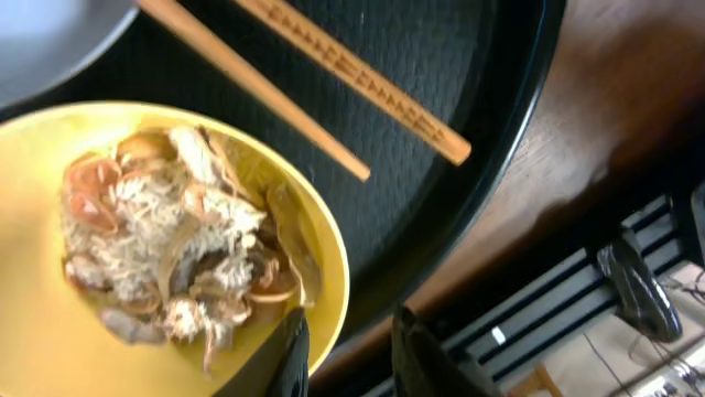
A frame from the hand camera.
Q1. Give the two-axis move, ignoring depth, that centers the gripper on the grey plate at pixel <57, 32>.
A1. 9.4 centimeters to the left; 7.0 centimeters up.

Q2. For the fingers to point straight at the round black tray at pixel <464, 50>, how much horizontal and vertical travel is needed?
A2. 4.6 centimeters to the right; 6.3 centimeters up.

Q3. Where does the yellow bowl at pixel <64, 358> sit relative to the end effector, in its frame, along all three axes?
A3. 10.2 centimeters to the left; 3.4 centimeters down; 1.7 centimeters forward.

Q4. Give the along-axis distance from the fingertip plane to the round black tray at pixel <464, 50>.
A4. Roughly 8.7 centimeters.

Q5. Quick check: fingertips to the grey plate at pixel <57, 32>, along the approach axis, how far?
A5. Roughly 5.4 centimeters.

